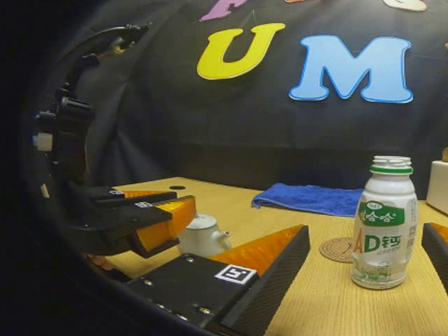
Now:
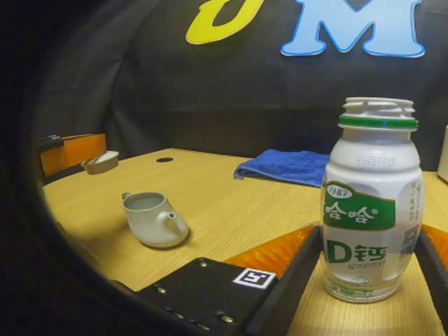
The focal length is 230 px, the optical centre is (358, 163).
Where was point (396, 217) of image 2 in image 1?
[406, 218]
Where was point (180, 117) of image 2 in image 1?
[190, 148]
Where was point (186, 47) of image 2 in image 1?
[198, 81]
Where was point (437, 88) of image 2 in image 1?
[424, 129]
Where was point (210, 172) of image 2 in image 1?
[227, 201]
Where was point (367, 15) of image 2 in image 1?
[364, 62]
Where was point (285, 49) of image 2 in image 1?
[293, 94]
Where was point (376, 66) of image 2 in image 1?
[372, 112]
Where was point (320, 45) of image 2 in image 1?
[324, 91]
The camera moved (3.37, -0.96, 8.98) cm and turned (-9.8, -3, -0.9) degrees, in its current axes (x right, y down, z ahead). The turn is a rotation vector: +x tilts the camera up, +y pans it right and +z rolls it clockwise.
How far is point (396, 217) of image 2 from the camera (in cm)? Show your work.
Same point in image 1: (406, 218)
Lens distortion: too large to triangulate
Depth by eye ≈ 11.4 cm
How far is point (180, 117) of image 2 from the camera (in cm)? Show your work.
Same point in image 1: (190, 148)
Lens distortion: too large to triangulate
Depth by eye ≈ 59.7 cm
